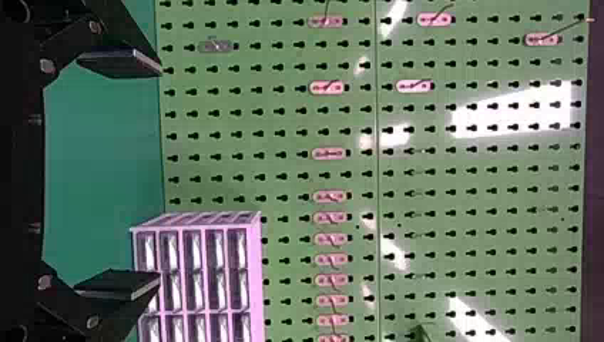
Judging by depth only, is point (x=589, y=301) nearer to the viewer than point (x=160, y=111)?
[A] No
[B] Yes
[A] No
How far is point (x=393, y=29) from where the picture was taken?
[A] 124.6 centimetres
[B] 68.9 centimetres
[B] 68.9 centimetres
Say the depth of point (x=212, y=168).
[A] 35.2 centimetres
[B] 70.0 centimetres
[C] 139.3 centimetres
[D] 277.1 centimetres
[B] 70.0 centimetres
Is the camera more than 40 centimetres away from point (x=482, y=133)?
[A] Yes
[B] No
[A] Yes
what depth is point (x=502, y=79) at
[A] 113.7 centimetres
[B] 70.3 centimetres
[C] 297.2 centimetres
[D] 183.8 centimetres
[B] 70.3 centimetres
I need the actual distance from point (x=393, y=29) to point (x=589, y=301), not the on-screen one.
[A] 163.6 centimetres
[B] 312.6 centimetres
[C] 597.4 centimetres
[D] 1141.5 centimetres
[A] 163.6 centimetres
